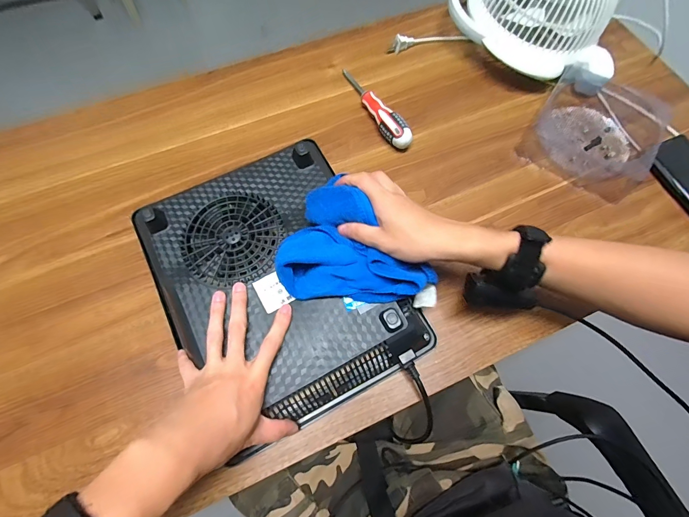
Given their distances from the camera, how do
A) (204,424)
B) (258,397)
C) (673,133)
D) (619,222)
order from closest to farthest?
(204,424), (258,397), (619,222), (673,133)

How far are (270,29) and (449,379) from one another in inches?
90.53

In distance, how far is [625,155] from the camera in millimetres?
527

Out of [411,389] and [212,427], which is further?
[411,389]

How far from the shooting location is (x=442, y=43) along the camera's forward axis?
613 mm

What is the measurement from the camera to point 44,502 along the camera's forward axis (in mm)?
353

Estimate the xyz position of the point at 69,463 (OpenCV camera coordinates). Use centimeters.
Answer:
(-29.9, 22.3, 36.9)

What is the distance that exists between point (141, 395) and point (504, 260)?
0.423 m

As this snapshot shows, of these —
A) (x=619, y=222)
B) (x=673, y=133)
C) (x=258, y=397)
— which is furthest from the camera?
(x=673, y=133)

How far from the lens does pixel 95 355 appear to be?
40.5 centimetres

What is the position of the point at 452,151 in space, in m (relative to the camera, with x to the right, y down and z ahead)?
(0.167, -0.165, 0.522)

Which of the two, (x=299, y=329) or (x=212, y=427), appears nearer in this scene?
(x=212, y=427)

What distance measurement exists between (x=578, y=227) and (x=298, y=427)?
0.456 metres

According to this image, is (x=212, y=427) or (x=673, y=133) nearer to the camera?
(x=212, y=427)

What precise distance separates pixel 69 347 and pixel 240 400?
252 millimetres

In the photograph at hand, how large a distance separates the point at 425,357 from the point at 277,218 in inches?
9.77

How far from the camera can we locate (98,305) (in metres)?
0.428

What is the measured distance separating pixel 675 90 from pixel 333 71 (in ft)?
2.049

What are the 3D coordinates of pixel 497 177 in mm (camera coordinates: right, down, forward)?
(230, -122, 510)

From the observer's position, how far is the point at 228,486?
36.2 cm

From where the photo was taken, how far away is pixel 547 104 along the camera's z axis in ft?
1.717

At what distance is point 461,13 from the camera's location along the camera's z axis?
55.4 cm

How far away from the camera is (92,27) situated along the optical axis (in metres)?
1.834
